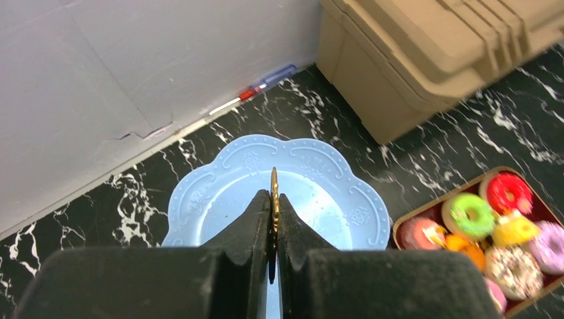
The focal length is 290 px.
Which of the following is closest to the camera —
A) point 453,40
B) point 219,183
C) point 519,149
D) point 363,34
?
point 219,183

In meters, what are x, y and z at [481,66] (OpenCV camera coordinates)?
(0.218, -0.102, 0.303)

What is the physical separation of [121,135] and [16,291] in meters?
0.253

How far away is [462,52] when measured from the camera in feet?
0.939

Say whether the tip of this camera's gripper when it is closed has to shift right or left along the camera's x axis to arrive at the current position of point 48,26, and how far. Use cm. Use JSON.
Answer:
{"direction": "left", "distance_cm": 22.0}

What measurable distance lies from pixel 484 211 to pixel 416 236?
11.0cm

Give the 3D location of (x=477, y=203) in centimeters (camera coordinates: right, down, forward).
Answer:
(29.3, 6.0, 41.5)

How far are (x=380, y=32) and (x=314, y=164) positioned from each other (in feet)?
0.700

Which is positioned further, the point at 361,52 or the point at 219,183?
the point at 361,52

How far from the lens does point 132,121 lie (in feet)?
1.419

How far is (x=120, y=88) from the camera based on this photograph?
376mm

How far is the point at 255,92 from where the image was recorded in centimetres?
51.9

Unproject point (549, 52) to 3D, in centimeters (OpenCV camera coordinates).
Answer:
(54.1, -21.7, 56.4)

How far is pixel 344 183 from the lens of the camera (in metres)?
0.202

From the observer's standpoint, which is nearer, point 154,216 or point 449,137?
point 154,216

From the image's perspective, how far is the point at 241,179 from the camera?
0.681 feet

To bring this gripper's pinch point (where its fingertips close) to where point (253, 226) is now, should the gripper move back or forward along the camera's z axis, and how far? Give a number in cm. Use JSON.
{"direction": "back", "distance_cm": 5.4}

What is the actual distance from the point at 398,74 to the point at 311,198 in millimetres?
209

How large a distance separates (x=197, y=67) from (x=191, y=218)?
29.6 cm

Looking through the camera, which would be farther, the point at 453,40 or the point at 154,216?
the point at 154,216

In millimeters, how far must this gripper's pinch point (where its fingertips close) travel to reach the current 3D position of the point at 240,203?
61

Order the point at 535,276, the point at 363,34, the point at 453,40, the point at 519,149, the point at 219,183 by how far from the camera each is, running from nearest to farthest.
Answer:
the point at 219,183, the point at 453,40, the point at 363,34, the point at 535,276, the point at 519,149

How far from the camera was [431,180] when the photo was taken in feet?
1.518

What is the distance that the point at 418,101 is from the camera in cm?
32.2

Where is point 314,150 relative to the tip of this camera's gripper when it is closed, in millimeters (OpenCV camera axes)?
(30, -26, 59)

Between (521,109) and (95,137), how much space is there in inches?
28.19

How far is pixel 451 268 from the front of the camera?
1.26 inches
